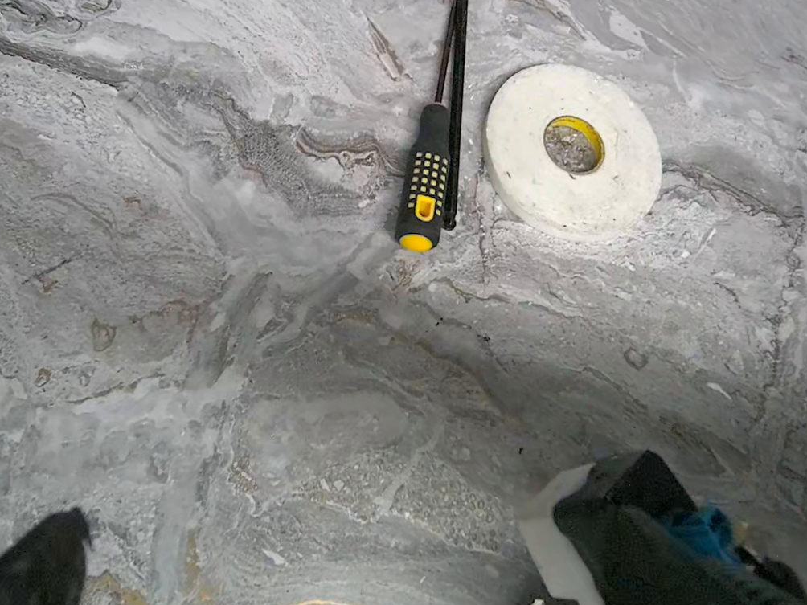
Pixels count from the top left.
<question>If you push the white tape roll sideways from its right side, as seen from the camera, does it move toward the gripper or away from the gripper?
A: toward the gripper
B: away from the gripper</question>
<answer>A</answer>
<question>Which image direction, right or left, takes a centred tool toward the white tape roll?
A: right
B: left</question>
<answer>A</answer>
